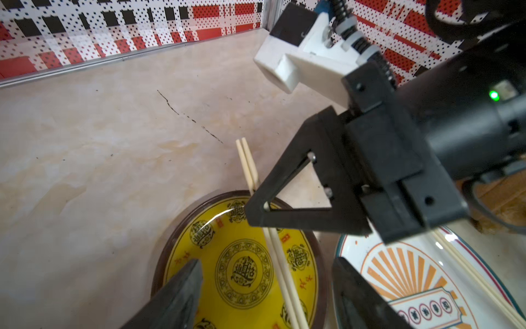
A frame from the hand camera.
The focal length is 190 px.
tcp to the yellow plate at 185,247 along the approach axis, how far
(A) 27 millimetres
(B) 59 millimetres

B

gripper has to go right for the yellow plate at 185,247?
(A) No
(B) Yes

A

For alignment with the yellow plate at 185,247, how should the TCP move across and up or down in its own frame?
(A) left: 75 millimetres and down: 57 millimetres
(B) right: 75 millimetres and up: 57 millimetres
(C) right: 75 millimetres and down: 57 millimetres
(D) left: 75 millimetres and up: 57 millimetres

A

